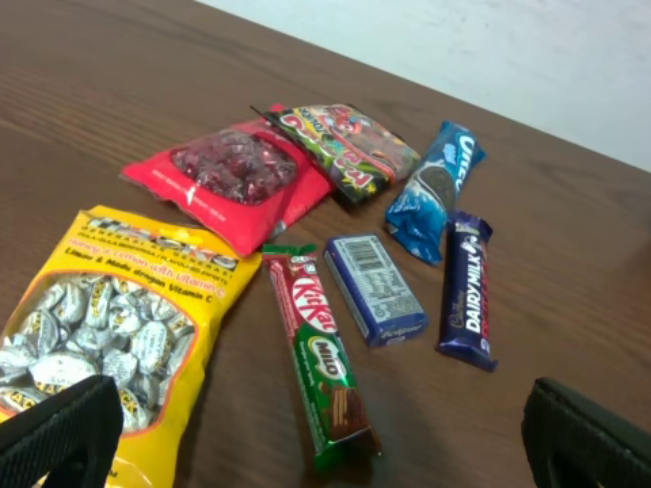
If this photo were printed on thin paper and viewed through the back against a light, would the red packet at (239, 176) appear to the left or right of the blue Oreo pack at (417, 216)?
right

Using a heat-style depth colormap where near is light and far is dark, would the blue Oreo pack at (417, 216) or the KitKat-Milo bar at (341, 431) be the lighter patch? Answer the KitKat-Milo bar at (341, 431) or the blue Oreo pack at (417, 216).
the KitKat-Milo bar

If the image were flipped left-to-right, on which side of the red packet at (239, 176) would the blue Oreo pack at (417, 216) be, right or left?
left

